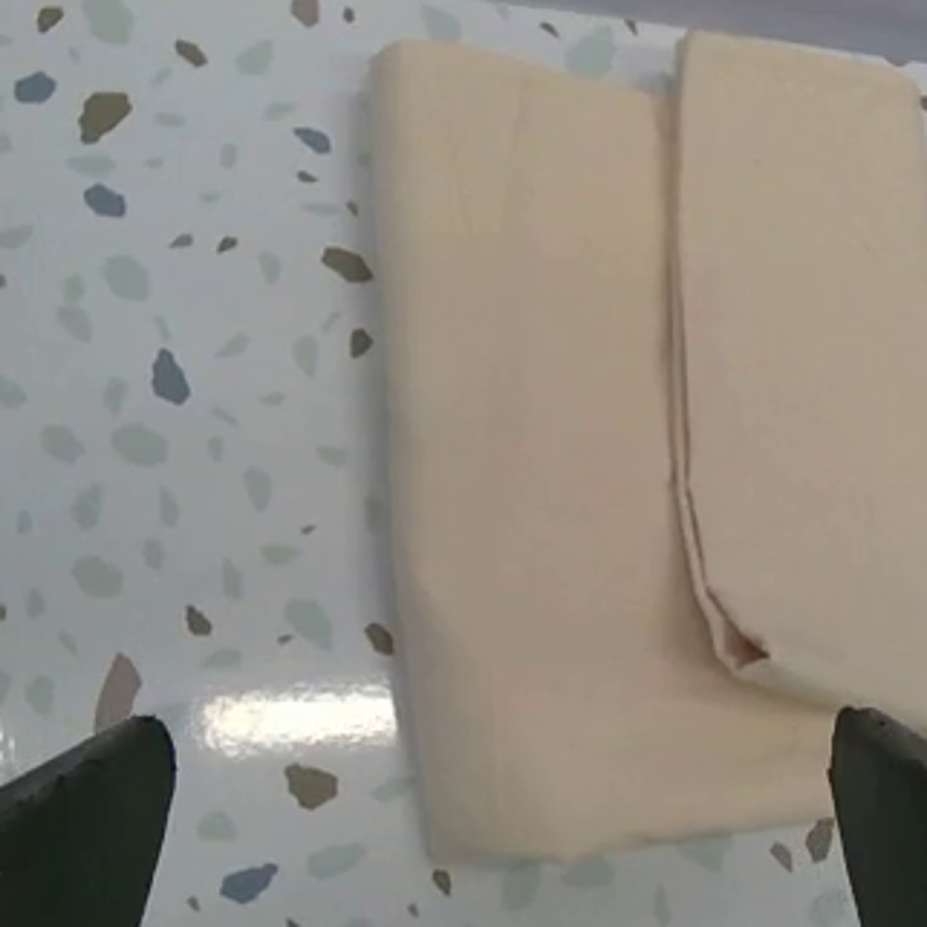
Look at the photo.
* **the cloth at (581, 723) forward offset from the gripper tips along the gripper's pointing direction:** 5.3 in
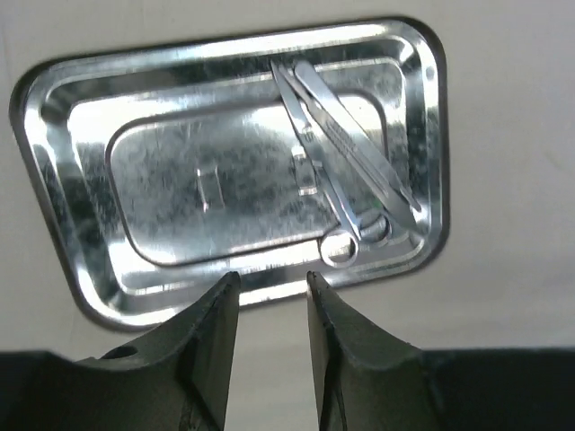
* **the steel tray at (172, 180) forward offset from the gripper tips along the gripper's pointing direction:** 3.1 in
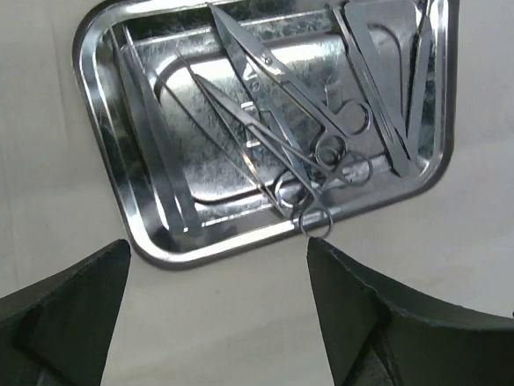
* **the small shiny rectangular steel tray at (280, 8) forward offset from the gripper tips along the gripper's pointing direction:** 5.3 in
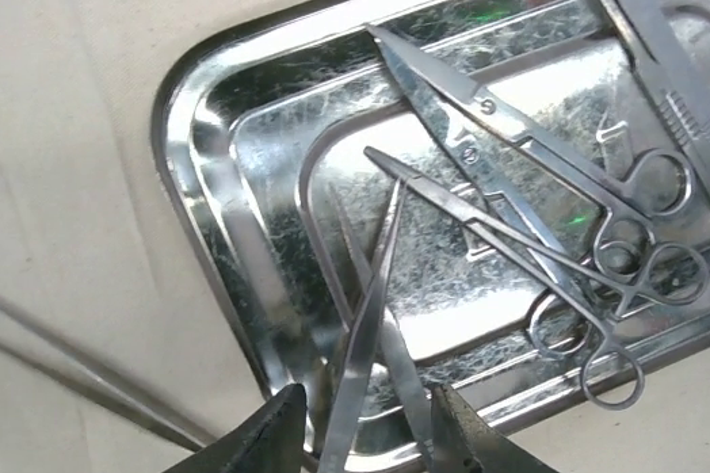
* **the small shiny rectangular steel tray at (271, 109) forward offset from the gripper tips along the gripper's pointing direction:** 3.1 in
